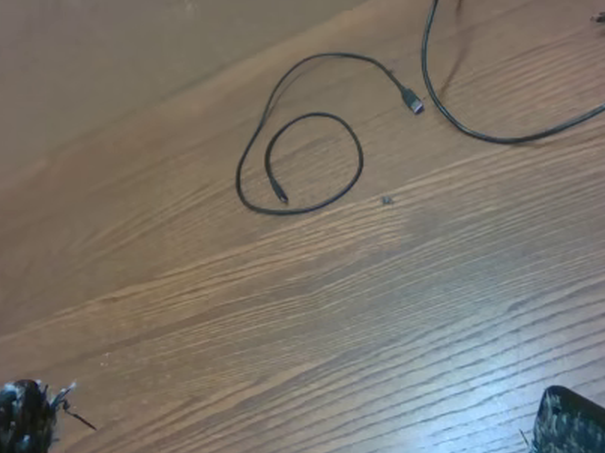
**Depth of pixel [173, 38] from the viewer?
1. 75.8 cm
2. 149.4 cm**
1. 75.8 cm

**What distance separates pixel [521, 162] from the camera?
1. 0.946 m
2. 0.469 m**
2. 0.469 m

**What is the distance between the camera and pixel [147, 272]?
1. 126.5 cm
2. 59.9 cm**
2. 59.9 cm

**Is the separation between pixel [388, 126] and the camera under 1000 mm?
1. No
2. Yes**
2. Yes

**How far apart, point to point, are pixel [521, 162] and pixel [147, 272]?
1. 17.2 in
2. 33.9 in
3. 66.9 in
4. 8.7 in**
1. 17.2 in

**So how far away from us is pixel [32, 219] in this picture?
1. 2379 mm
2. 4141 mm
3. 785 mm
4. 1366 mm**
3. 785 mm

